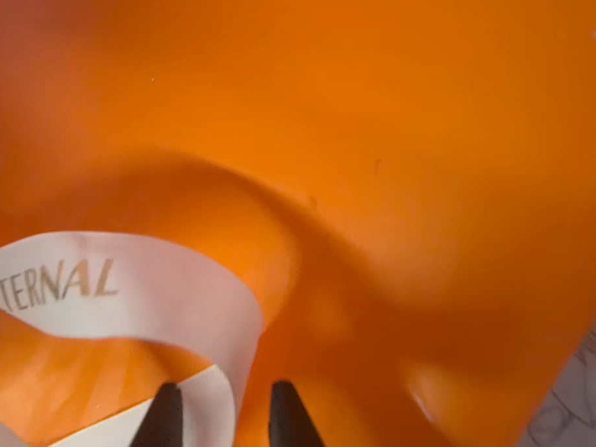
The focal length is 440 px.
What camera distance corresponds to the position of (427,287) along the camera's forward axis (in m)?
0.11

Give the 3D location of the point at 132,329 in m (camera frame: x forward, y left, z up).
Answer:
(0.110, 0.042, -0.025)

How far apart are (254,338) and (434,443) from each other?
0.152ft

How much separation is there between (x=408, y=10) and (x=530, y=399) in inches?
3.32

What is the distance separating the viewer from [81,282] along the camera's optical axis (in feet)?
0.36

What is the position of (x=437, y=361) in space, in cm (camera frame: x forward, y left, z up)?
(11.2, -3.1, -2.8)

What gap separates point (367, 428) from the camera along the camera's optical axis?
0.12 m

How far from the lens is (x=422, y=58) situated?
107mm

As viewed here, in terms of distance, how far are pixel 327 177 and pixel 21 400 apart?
0.14 metres

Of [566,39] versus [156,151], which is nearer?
[566,39]

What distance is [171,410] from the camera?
0.09 m

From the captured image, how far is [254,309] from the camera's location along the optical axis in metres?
0.12

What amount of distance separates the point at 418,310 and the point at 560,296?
0.03 meters

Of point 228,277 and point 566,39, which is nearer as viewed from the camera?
point 566,39

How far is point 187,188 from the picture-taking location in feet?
0.44

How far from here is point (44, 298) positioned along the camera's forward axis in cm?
11.5

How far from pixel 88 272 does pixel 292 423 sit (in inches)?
2.44

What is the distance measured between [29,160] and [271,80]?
0.11m

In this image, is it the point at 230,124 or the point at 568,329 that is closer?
the point at 568,329

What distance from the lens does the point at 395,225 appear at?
11.4 cm

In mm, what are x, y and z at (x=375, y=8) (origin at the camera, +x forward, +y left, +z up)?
(110, -19, 51)
